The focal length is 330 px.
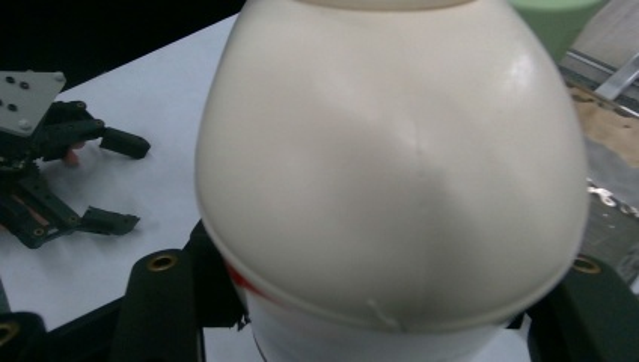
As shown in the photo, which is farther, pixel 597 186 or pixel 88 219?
pixel 597 186

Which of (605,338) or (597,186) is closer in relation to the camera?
(605,338)

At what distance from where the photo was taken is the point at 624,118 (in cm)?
25.7

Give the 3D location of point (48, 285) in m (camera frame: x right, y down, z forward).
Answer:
(-0.221, 0.086, 0.266)

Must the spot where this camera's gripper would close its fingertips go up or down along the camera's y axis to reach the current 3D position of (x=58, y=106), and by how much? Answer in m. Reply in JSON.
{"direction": "up", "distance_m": 0.070}

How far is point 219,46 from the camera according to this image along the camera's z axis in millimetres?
431

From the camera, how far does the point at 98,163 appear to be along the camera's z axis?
331mm

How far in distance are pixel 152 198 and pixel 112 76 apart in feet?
0.655

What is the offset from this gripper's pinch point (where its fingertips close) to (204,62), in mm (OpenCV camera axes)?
(-154, -156, 302)

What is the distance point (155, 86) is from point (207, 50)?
84 millimetres

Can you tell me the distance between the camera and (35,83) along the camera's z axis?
0.222 meters

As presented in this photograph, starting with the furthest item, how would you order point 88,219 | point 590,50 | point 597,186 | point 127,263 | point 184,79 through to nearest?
point 590,50, point 184,79, point 597,186, point 127,263, point 88,219

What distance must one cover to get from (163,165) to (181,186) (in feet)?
0.116

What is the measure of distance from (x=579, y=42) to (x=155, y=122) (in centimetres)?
177.2

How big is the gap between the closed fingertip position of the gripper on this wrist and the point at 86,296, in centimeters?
26.0

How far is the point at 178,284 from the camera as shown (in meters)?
0.065

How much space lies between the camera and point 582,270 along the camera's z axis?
6.8 centimetres

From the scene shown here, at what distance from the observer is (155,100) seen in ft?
1.243

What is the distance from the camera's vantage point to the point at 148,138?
34.8 cm

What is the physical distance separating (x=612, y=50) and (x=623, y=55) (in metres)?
0.042

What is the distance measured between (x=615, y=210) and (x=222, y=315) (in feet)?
1.166

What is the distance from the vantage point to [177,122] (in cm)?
35.9

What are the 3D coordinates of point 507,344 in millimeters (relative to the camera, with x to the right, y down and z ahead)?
(136, 119, 235)

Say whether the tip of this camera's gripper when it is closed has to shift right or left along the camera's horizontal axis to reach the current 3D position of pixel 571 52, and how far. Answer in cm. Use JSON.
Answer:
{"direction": "right", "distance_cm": 107.1}

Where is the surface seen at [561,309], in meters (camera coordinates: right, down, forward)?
(0.045, 0.024, 0.061)

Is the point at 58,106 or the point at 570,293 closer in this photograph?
the point at 570,293

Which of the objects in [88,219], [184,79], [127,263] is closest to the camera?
[88,219]
